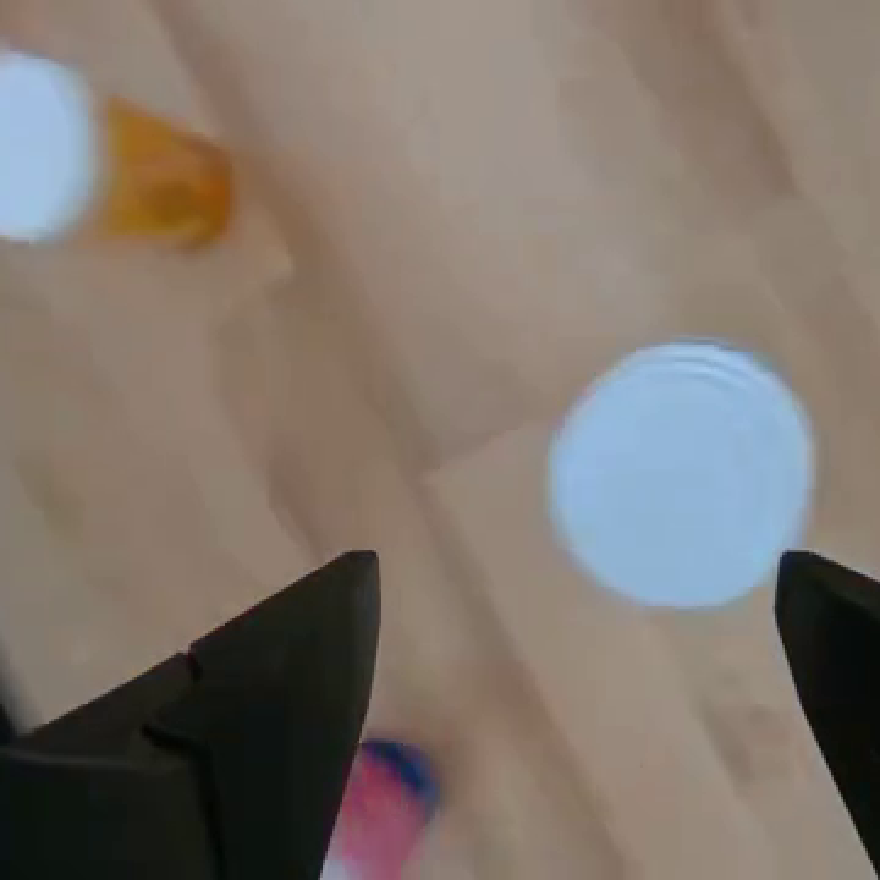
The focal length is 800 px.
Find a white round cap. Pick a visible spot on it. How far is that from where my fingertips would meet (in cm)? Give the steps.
Where the fingertips would meet: pixel (587, 582), depth ≈ 10.9 cm
White round cap: pixel (680, 473), depth ≈ 13.3 cm
Forward = object depth − fingertip depth = 13.3 − 10.9 = 2.4 cm
Right of the fingertips ≈ 1.8 cm
Down from the fingertips ≈ -1.4 cm
Straight-line distance = √(forward² + right² + down²) = √(2.4² + 1.8² + (-1.4)²) = 3.3 cm
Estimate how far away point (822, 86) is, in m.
0.204
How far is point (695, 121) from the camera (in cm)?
21.3
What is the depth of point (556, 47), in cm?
22.0
